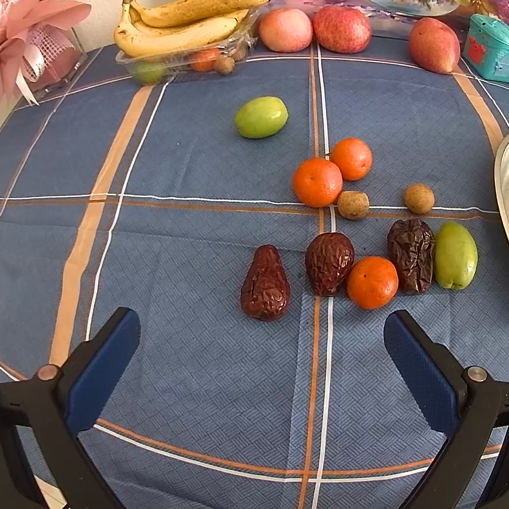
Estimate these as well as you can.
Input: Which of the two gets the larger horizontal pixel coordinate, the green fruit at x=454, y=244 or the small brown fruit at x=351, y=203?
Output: the green fruit
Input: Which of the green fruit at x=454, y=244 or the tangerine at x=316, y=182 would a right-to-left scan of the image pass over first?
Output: the green fruit
